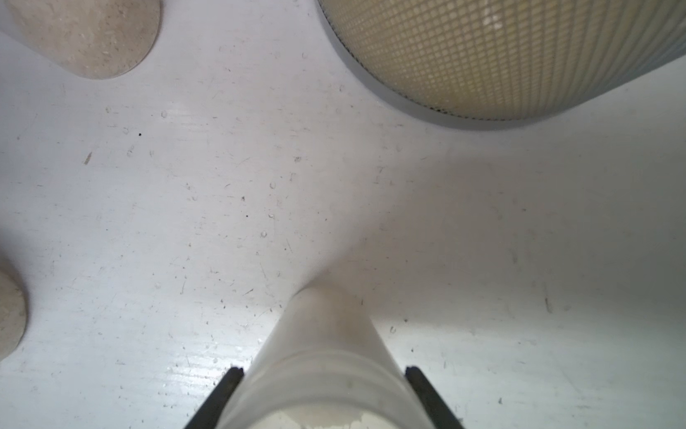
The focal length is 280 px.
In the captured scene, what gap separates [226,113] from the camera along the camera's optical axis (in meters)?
0.176

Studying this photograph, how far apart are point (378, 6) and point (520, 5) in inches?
2.05

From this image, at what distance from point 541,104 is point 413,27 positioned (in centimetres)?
7.8

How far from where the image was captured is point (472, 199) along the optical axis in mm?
175

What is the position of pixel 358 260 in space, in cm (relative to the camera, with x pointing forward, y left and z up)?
(17.0, -0.9, -2.6)

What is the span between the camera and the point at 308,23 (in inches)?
7.17

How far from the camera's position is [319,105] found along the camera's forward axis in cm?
17.8

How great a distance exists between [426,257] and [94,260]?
209 millimetres

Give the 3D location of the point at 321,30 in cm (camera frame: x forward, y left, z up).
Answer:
(18.2, 1.5, 11.0)

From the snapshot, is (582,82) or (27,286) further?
(27,286)

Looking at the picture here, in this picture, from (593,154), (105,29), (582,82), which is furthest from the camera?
(593,154)

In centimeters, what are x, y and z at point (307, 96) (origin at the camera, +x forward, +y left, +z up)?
(17.8, 2.3, 7.0)

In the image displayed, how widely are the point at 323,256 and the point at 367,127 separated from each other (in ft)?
0.261

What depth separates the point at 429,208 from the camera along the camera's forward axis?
0.174 meters

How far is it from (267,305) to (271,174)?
7.6 centimetres

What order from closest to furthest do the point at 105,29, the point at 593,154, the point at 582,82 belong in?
1. the point at 582,82
2. the point at 105,29
3. the point at 593,154

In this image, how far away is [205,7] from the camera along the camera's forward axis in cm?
18.1

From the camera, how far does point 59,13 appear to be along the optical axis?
130 mm

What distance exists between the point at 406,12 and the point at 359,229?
102mm

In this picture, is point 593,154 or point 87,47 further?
point 593,154

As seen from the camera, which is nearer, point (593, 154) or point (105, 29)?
point (105, 29)

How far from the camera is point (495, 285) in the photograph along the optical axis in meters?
0.171

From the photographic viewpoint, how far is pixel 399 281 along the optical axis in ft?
0.557
